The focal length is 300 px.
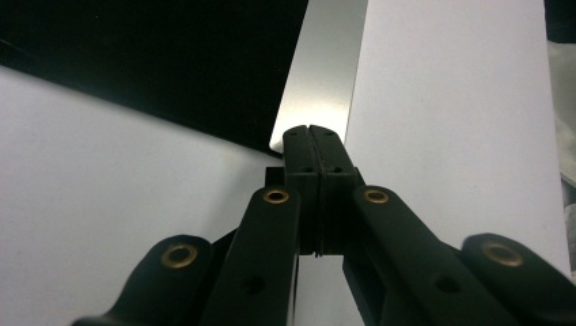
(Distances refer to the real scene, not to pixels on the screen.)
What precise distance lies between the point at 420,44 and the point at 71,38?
15.7 cm

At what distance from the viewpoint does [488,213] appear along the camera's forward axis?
0.136 metres

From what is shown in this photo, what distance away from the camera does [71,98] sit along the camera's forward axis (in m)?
0.098

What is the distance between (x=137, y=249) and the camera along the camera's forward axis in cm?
9.1

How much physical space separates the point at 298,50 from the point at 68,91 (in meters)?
0.086

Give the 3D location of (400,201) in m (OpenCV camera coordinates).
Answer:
(0.027, 0.009, 0.072)

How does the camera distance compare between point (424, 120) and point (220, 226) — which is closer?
point (220, 226)

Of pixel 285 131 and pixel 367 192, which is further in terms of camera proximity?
pixel 285 131

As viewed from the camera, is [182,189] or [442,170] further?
[442,170]

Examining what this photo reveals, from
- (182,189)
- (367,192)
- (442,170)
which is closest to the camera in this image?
(367,192)

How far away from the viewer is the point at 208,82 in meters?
0.110

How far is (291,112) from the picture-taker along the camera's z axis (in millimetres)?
114

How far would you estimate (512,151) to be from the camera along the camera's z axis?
0.153m

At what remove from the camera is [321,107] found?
115mm

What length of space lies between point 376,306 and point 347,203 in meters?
0.026

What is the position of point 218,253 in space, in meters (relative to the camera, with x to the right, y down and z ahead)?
(-0.015, 0.019, 0.061)

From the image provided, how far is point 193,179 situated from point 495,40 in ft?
0.638

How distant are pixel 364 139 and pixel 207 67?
71 mm

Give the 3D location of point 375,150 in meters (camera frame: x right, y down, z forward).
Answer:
(0.038, -0.006, 0.128)

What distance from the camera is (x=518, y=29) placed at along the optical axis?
18.9 centimetres

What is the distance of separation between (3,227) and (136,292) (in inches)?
2.50

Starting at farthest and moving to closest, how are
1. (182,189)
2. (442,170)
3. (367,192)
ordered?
(442,170) → (182,189) → (367,192)

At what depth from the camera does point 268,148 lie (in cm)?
11.1
